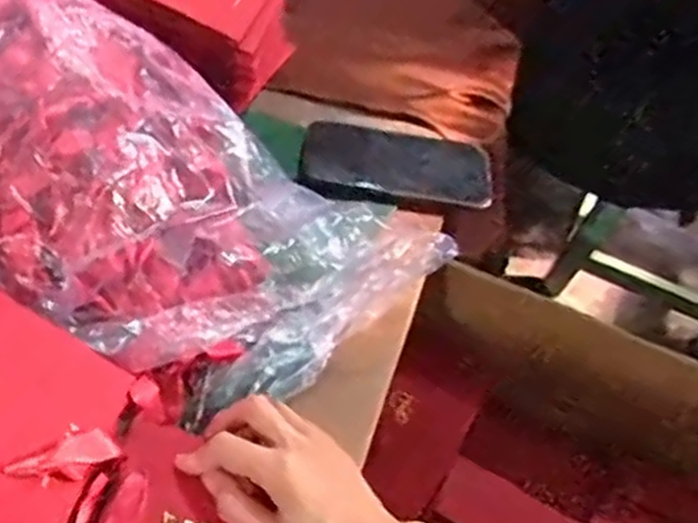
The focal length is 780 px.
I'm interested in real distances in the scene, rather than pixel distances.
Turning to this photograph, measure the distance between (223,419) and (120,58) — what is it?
0.295 meters

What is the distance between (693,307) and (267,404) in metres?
0.903

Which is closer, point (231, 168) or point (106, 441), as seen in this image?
point (106, 441)

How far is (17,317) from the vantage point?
0.445m

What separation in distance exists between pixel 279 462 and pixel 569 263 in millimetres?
911

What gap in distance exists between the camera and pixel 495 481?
83.9 centimetres

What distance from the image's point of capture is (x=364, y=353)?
625mm

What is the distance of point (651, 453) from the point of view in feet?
2.658

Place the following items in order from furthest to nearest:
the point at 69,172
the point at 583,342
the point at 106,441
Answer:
the point at 583,342 > the point at 69,172 > the point at 106,441

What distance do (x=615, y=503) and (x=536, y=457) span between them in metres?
0.080

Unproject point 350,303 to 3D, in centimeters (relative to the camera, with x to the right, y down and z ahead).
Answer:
(-0.3, 3.1, 58.8)

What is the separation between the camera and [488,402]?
0.834m

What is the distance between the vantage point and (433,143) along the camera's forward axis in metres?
0.739

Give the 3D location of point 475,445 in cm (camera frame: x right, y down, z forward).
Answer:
(12.1, 18.8, 84.0)

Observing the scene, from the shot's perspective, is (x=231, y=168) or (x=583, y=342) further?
(x=583, y=342)

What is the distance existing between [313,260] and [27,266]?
18.8 cm

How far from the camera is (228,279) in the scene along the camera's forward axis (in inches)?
20.82

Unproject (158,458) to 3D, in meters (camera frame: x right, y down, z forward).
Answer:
(-0.122, 0.126, 0.481)

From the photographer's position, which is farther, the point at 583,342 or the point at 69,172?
the point at 583,342

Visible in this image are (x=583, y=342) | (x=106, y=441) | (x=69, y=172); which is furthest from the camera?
(x=583, y=342)

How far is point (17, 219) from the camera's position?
0.481 m

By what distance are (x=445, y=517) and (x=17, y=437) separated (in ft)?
1.743

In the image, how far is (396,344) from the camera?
627 millimetres
